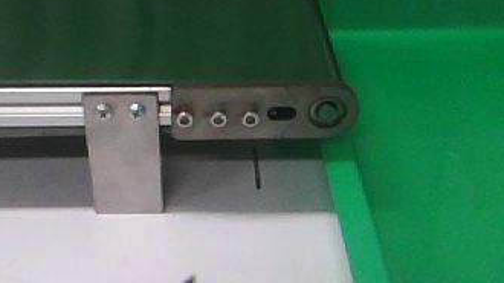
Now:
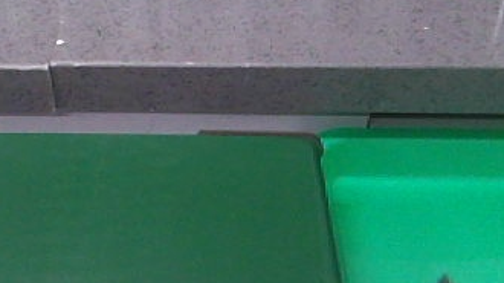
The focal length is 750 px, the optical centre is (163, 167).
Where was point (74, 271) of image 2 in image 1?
[35, 53]
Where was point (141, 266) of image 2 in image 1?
[111, 49]
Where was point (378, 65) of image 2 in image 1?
out of view
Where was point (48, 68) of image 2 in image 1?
out of view
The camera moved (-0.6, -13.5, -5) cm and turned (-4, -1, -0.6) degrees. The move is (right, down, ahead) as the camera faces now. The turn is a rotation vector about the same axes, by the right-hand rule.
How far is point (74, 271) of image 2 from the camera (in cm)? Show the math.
In image 1: (35, 53)
Lens distortion: small
Corrected for the turn = (35, 53) rotated by (4, 1, 0.6) degrees = (48, -2)
Disparity in y = -2 − 271 = -273 px
Pixels from centre = -2 − 167 = -169 px
Depth = (focal length × move down − pixels from centre × move ahead) / disparity = (750 × (-13.5) − (-169) × (-5)) / (-273) = (-10125 − 845) / (-273) = -10970 / (-273) = 40.2 cm
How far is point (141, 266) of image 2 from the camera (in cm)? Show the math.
In image 1: (111, 49)
Lens distortion: small
Corrected for the turn = (111, 49) rotated by (4, 1, 0.6) degrees = (125, -6)
Disparity in y = -6 − 266 = -272 px
Pixels from centre = -6 − 167 = -173 px
Depth = (focal length × move down − pixels from centre × move ahead) / disparity = (750 × (-13.5) − (-173) × (-5)) / (-272) = (-10125 − 865) / (-272) = -10990 / (-272) = 40.4 cm
